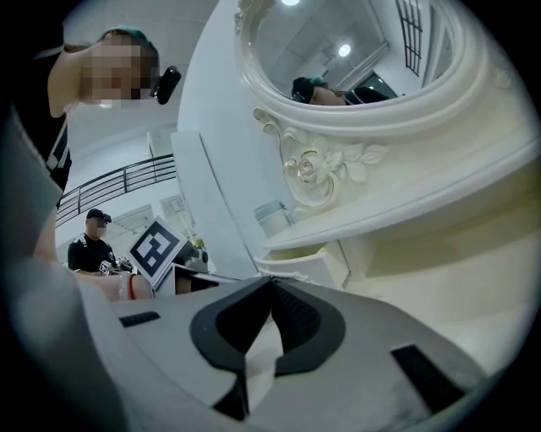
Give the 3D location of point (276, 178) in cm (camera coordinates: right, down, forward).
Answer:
(1.8, -11.8, 42.4)

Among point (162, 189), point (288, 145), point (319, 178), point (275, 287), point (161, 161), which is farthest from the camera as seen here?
point (161, 161)

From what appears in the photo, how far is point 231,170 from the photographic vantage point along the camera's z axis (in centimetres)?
67.7

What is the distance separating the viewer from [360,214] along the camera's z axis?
0.11 metres

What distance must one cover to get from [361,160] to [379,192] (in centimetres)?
6.1

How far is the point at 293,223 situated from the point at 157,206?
3257mm

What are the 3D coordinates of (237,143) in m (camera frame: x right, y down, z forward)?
(-0.155, -0.325, 0.535)

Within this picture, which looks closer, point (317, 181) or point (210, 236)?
point (317, 181)

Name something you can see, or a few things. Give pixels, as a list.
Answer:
- person [94,245]

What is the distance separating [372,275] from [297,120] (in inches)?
11.71

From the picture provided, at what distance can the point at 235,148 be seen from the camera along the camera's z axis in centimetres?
56.7

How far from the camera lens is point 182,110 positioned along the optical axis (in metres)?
1.46

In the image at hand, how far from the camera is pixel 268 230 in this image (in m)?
0.36

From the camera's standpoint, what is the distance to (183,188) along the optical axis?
77.7cm

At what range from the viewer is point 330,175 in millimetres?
224

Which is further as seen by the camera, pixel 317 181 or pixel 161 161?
pixel 161 161

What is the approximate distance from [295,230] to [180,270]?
0.675 ft

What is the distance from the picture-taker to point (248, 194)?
24.03 inches
